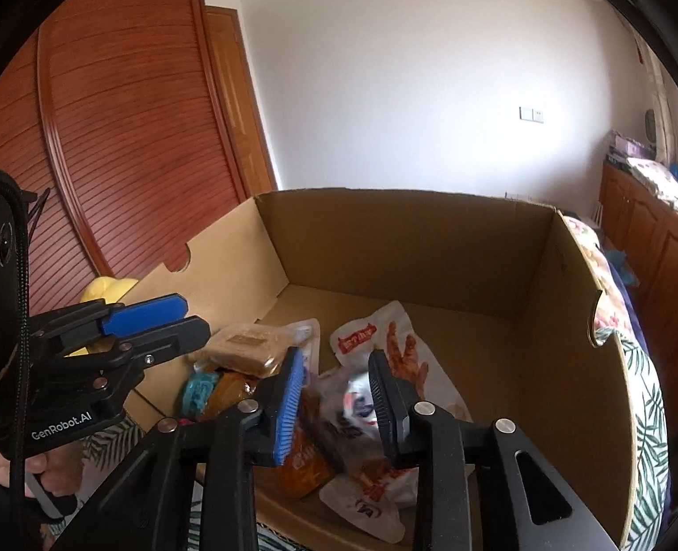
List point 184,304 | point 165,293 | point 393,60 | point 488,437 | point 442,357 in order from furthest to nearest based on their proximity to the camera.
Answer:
point 393,60
point 442,357
point 165,293
point 184,304
point 488,437

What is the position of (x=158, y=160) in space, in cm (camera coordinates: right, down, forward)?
(-61.3, -40.0, 72.1)

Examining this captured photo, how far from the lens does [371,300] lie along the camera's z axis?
29.5 cm

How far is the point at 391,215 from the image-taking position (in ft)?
0.768

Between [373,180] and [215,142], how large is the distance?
1.230 metres

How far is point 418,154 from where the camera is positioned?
5.432 ft

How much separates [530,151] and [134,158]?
2042mm

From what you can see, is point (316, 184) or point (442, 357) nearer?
point (442, 357)

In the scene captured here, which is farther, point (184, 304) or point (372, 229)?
point (372, 229)

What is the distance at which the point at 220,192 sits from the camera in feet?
3.350

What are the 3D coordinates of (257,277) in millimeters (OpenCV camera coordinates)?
(-91, 2, 297)

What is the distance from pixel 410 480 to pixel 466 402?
0.279 feet

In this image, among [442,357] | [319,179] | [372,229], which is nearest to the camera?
[442,357]

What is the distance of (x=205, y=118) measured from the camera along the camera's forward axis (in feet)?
2.836

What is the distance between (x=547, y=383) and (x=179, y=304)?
0.810 feet

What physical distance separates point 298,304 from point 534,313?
0.247 metres

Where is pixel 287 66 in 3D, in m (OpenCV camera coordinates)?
(-0.368, -1.525, 1.535)

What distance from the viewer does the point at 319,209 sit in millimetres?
263

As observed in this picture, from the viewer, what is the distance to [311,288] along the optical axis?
33.1 cm

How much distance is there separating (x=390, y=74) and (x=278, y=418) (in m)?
1.890

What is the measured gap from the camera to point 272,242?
1.041 ft

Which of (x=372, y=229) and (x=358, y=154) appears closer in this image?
(x=372, y=229)

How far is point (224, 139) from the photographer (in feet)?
3.186
